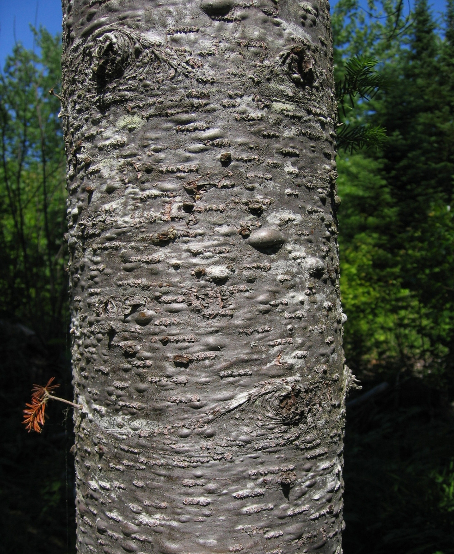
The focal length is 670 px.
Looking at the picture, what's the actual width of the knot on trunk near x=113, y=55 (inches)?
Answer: About 1.2 in, judging by the image.
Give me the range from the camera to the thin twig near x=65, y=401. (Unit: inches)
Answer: That's 22.2 in.
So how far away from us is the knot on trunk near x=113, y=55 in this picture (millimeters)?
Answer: Looks like 522 mm.
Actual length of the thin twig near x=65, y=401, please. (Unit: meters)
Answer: My estimate is 0.033 m.
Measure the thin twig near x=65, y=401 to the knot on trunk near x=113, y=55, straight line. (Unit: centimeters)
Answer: Roughly 28.5 cm in a straight line.
